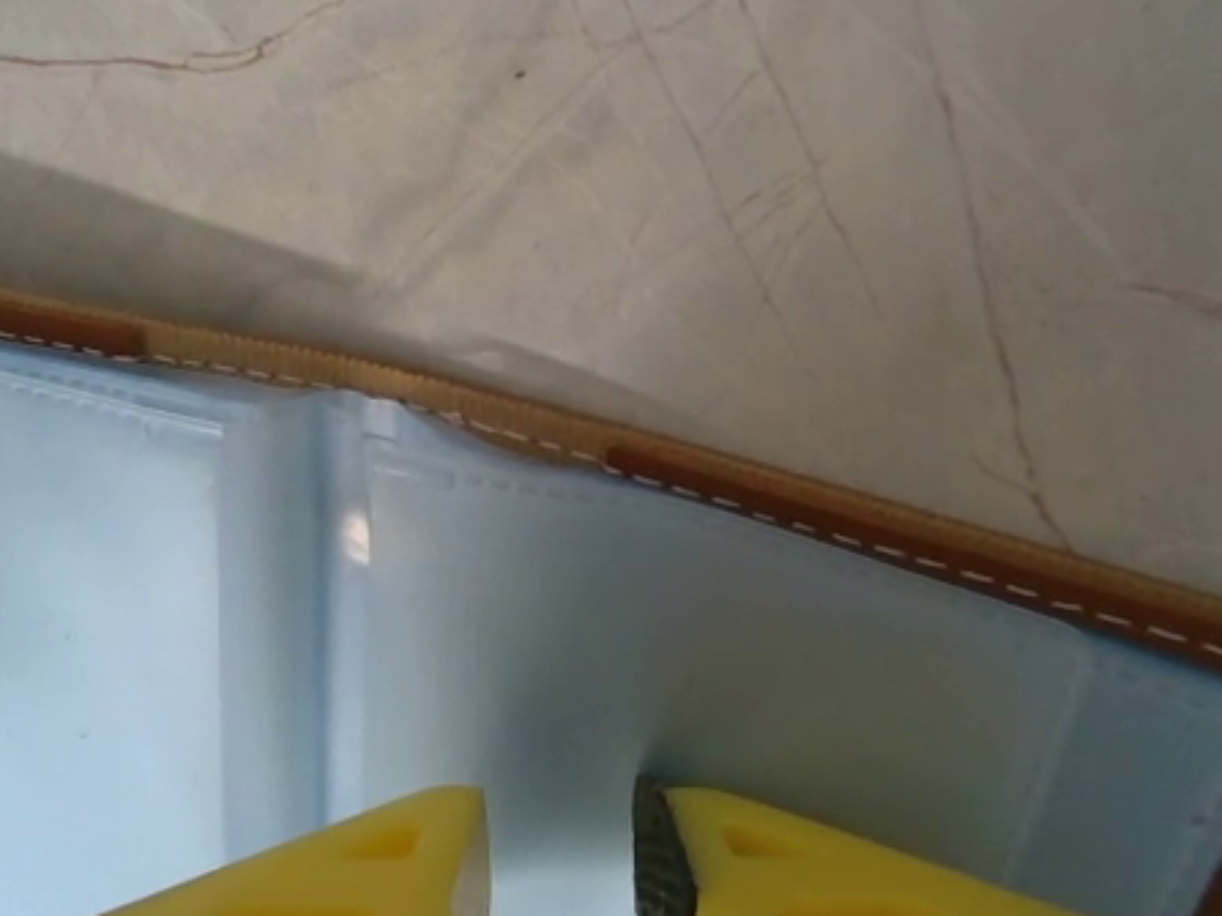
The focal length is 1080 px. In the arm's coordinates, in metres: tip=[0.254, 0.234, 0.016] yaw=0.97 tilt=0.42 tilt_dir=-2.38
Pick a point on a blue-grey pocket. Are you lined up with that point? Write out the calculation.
Blue-grey pocket: pixel (597, 652)
Going straight down, the gripper lands at: (585, 820)
Gap right in the image ~ 0.000 m
Gap up in the image ~ 0.017 m
Image right, in the arm's axes = (cos(yaw), sin(yaw)) = (cos(0.97), sin(0.97)) = (0.565, 0.825)
Image up, in the arm's axes = (-sin(yaw), cos(yaw)) = (-0.825, 0.565)
Move = gap right * image right + gap up * image up = 0.000 * (0.565, 0.825) + 0.017 * (-0.825, 0.565) = (-0.014, 0.010) m
Target = tip + move = (0.254, 0.234) + (-0.014, 0.010) = (0.240, 0.244) m
Length of the move = sqrt((-0.014)**2 + 0.010**2) = 0.017 m
Lined up (within 0.02 m)? 0.017 < 0.02, so yes
